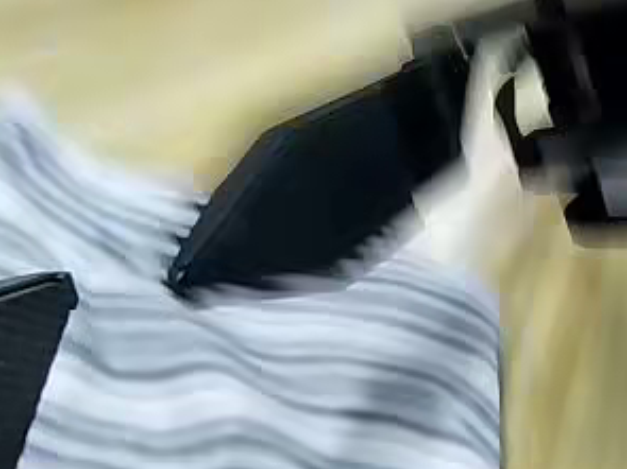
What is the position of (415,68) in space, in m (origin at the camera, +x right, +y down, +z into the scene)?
(0.022, -0.036, 0.139)

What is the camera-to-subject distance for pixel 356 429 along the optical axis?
0.561ft

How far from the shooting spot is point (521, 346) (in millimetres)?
207

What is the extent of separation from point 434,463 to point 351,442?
2.3cm

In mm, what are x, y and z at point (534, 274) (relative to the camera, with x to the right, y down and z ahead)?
(86, 16, 241)

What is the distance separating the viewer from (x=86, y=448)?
0.540 ft

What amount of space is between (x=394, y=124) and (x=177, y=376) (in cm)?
9.6

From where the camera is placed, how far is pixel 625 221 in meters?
0.13

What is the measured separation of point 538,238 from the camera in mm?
263

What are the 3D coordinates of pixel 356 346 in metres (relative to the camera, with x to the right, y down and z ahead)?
(0.013, 0.034, 0.194)

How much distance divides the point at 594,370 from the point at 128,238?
16.4 centimetres

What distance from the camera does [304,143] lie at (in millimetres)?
115

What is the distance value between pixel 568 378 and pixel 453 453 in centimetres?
5.6

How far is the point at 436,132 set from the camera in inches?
5.48

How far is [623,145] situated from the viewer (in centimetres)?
11.6

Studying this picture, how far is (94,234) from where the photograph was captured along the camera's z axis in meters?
0.23
